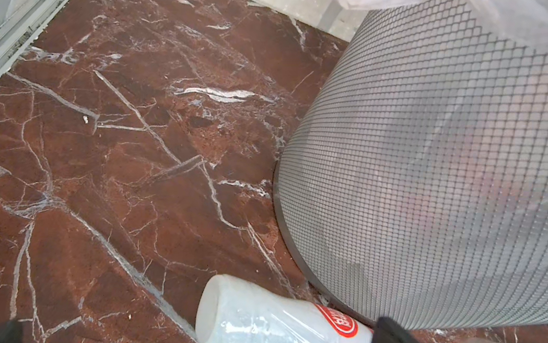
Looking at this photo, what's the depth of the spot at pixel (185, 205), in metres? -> 0.330 m.
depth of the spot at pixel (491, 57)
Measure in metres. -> 0.169 m.
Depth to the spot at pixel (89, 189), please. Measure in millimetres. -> 296 mm.
